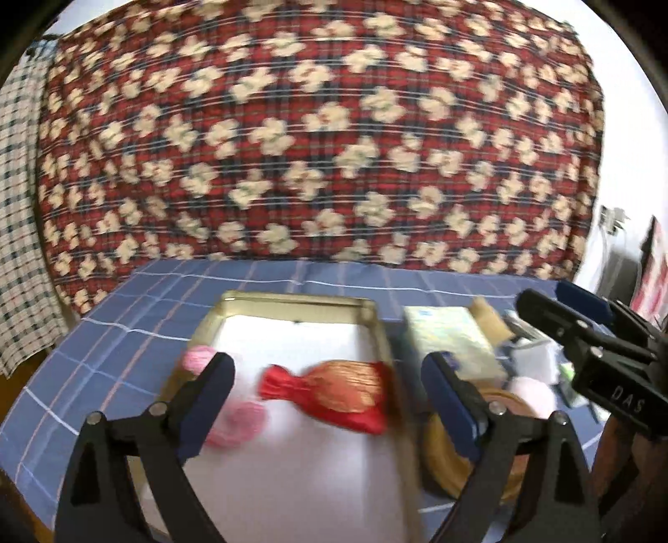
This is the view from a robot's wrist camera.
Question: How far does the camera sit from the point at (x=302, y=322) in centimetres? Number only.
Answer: 33.3

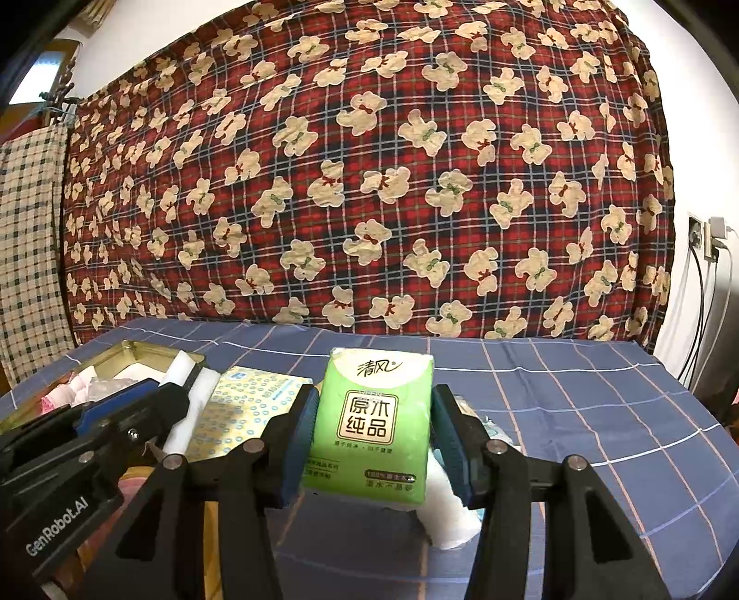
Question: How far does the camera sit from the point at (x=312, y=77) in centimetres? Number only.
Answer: 33.4

